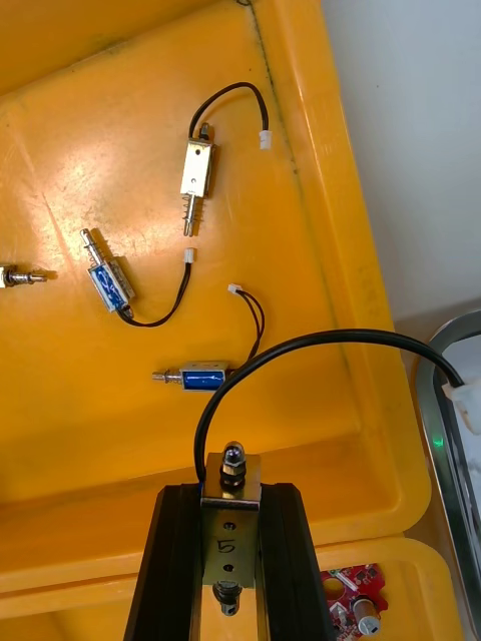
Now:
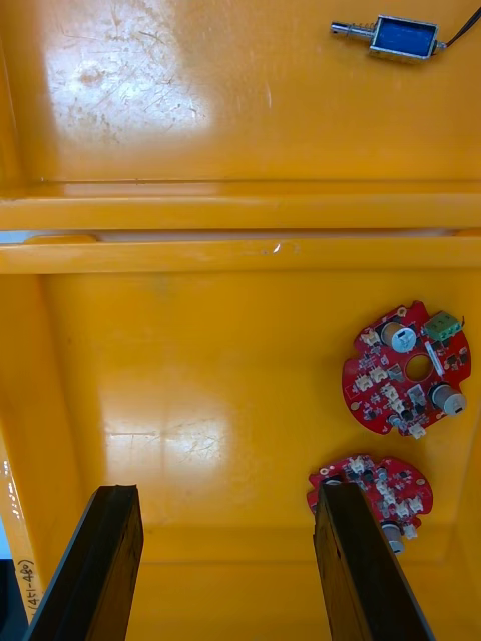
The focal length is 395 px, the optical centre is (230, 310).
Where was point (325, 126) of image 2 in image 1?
[179, 432]
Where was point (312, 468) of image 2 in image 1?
out of view
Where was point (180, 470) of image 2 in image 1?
out of view
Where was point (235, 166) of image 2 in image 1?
[126, 470]
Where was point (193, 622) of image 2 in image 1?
out of view
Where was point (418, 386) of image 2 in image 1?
[337, 603]
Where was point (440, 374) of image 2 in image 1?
[354, 590]
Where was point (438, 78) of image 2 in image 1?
[250, 383]
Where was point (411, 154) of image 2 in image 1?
[254, 436]
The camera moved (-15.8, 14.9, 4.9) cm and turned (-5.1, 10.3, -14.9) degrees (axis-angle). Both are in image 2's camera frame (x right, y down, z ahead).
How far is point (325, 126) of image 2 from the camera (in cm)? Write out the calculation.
In image 1: (179, 432)
Lens distortion: small
Corrected for the turn = (179, 432) rotated by (5.1, -10.3, 14.9) degrees = (81, 373)
Disparity in y = 373 - 126 = 247 px
Pixels from centre = 373 - 310 = 63 px
Depth = (focal length * move down - pixels from centre * move ahead) / disparity = (395 * 14.9 - 63 * 4.9) / 247 = (5885.5 - 308.7) / 247 = 5576.8 / 247 = 22.6 cm
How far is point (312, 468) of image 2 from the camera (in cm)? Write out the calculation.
In image 1: out of view, so can't triangulate
Depth: about 30.1 cm
